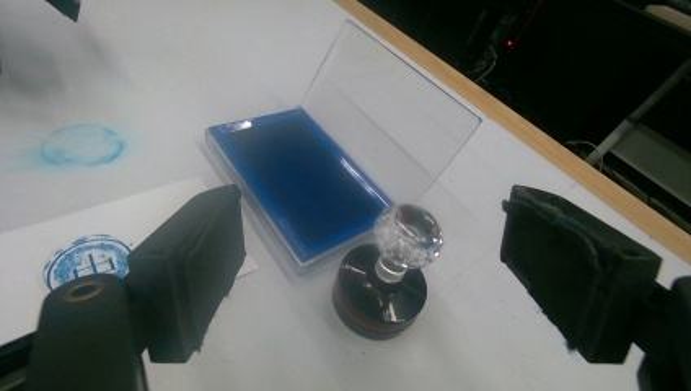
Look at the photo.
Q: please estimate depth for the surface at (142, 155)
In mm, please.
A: 253 mm
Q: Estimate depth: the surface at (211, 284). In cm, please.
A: 7.6 cm
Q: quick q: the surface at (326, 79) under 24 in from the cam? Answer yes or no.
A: Yes
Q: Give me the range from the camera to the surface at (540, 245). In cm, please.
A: 8.1 cm
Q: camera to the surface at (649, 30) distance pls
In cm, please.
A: 87.8 cm
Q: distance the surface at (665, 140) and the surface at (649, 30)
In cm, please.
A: 61.8 cm
